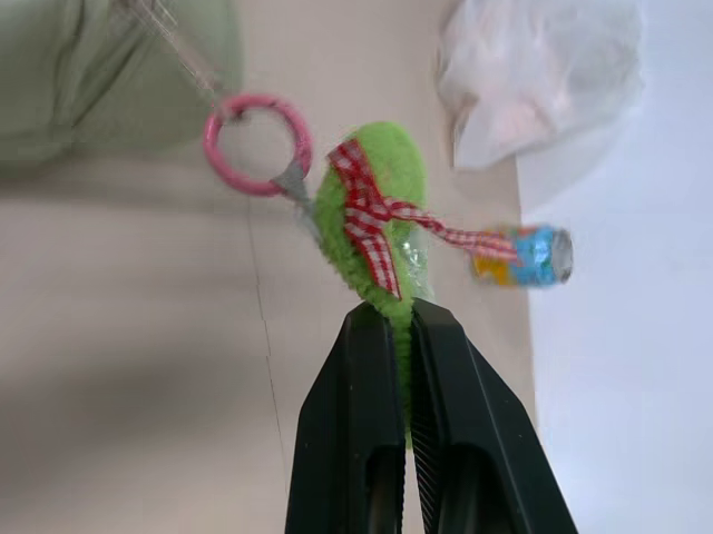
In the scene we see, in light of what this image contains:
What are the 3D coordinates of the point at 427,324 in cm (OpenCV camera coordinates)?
(1.3, 1.0, 7.7)

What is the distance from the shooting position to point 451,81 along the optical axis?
390 millimetres

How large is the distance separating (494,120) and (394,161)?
42.5 cm

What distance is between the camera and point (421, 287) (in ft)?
0.29

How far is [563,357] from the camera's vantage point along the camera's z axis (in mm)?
512

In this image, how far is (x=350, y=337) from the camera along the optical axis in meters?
0.07

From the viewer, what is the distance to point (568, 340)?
19.86 inches

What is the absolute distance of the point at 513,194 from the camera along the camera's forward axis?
0.52 m

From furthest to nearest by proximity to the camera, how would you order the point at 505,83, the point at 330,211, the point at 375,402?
the point at 505,83, the point at 330,211, the point at 375,402

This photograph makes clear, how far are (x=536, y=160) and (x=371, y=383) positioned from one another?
47.7cm

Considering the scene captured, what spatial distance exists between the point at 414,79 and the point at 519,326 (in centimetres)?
31.6

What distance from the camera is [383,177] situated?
3.46 inches

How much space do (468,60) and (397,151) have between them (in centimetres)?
33.7

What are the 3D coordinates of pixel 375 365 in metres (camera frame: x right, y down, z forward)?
(0.004, 0.016, 0.070)

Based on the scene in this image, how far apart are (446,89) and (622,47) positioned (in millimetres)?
171

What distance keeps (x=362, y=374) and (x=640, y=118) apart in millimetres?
470

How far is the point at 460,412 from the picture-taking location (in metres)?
0.06

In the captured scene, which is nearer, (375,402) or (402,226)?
(375,402)

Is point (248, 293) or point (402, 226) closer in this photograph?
point (402, 226)

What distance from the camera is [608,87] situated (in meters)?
0.42

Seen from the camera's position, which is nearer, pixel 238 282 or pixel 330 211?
pixel 330 211

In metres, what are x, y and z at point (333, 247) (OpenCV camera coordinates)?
(-0.003, -0.004, 0.089)

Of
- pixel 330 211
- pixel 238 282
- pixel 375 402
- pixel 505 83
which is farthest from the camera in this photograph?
pixel 505 83
